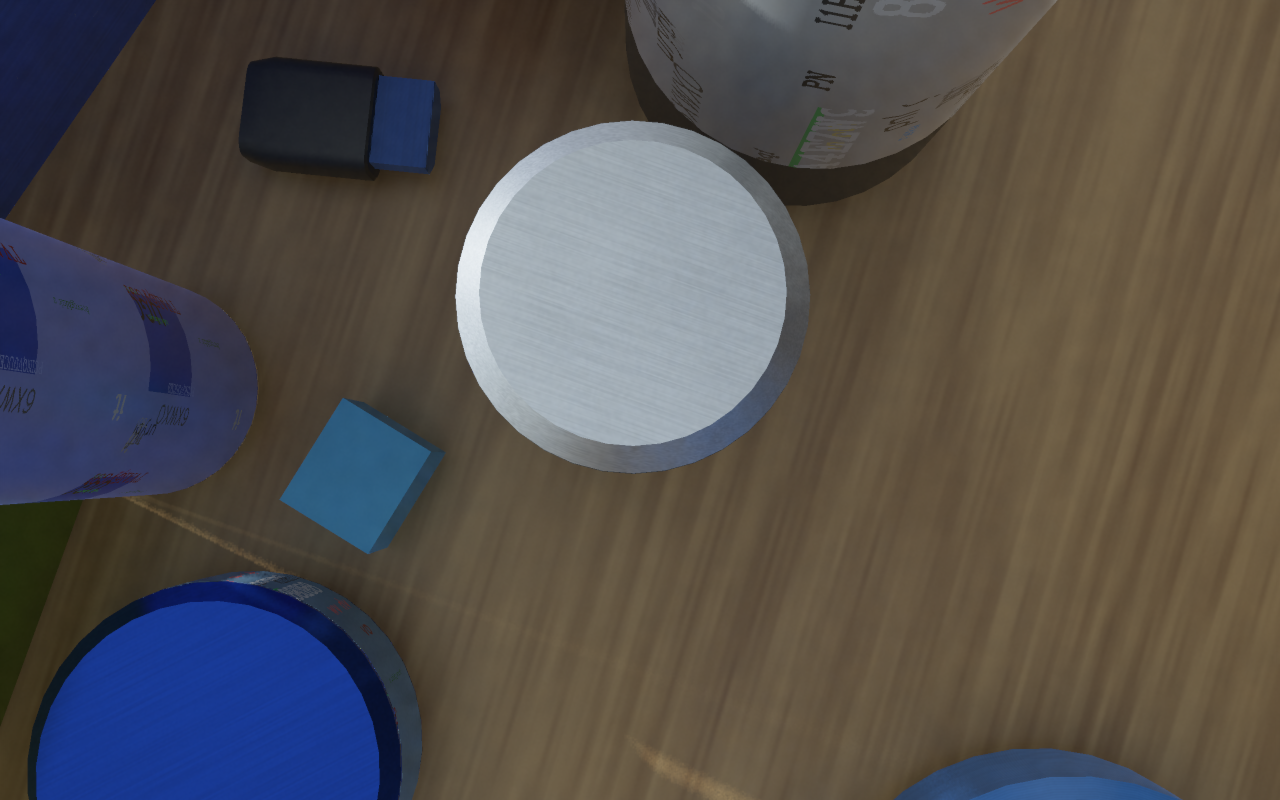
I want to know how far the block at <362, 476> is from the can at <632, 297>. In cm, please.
13.2 cm
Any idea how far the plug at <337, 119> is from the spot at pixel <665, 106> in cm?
8.2 cm
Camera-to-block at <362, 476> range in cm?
28.7 cm
